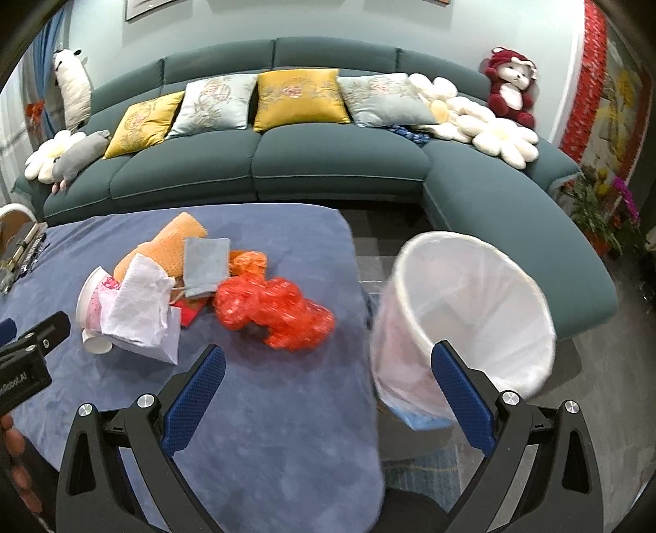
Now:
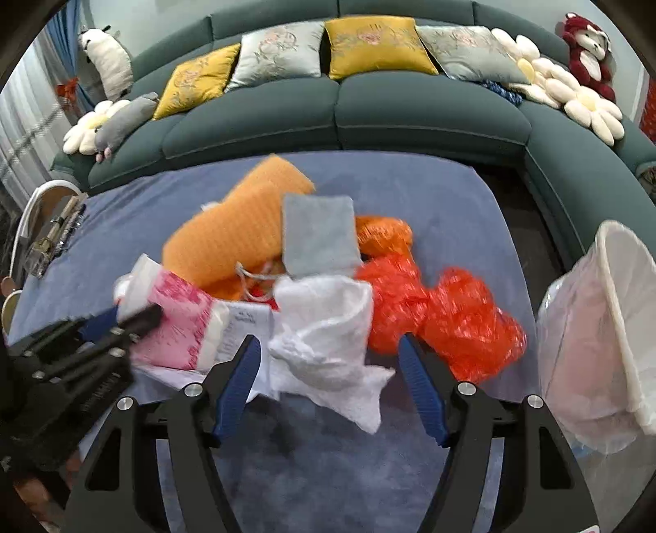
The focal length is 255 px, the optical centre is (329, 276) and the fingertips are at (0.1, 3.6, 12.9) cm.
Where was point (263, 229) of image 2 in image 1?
[172, 260]
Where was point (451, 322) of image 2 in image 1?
[267, 307]
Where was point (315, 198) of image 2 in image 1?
[205, 240]
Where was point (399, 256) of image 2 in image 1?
[250, 274]
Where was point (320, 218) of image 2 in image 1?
[207, 253]
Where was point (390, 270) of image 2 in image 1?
[239, 281]
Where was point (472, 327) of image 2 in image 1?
[278, 309]
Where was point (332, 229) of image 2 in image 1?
[214, 259]
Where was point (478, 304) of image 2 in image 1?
[286, 295]
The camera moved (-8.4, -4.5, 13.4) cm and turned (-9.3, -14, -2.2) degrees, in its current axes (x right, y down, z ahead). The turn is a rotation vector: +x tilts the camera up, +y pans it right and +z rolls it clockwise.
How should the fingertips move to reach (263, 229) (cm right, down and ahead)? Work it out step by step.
Same point in image 1: (172, 260)
Lens distortion: too large to triangulate
Estimated depth ≈ 22.2 cm
Right of the camera ≈ -6.0 cm
Down from the camera ≈ -4.2 cm
From the fingertips = (right, down, depth) - fingertips = (-6.0, -4.2, 22.2) - (0.1, 3.6, 12.9) = (-6.1, -7.8, 9.3) cm
Between the fingers? no
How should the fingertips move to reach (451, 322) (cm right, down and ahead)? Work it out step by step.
Same point in image 1: (267, 307)
Lens distortion: too large to triangulate
Estimated depth ≈ 15.2 cm
Right of the camera ≈ 8.0 cm
Down from the camera ≈ 3.0 cm
From the fingertips = (right, down, depth) - fingertips = (8.0, 3.0, 15.2) - (0.1, 3.6, 12.9) = (7.9, -0.6, 2.3) cm
Between the fingers? no
